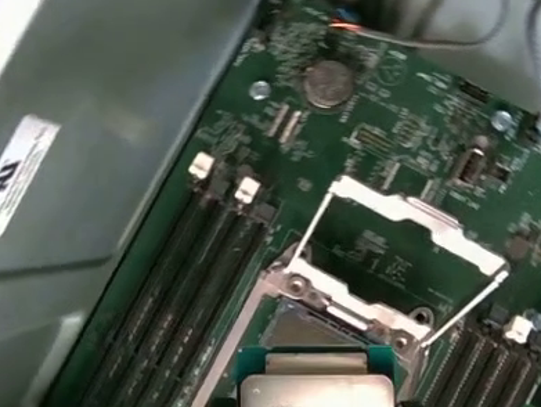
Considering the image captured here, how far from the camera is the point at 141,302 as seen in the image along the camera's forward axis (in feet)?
0.737

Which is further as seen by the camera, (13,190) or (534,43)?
(534,43)

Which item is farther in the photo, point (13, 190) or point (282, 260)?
point (282, 260)

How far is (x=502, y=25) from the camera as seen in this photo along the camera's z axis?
240 millimetres

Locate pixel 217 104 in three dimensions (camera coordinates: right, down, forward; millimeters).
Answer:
(-22, -42, 231)

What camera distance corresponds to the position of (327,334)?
22.0 centimetres

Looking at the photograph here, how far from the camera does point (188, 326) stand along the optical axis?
22.3 cm

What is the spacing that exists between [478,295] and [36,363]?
174 millimetres

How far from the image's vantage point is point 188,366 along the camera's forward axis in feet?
0.714

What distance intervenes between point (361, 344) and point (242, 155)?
0.295ft

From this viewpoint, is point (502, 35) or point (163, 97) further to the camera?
point (502, 35)

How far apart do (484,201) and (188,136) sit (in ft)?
0.412

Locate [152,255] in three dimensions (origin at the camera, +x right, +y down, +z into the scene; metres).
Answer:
(-0.048, 0.021, 0.227)

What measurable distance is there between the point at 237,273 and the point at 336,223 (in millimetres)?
45

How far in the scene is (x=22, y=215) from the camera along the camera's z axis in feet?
0.444

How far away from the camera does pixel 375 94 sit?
0.748 ft

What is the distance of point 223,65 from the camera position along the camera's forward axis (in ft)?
0.750
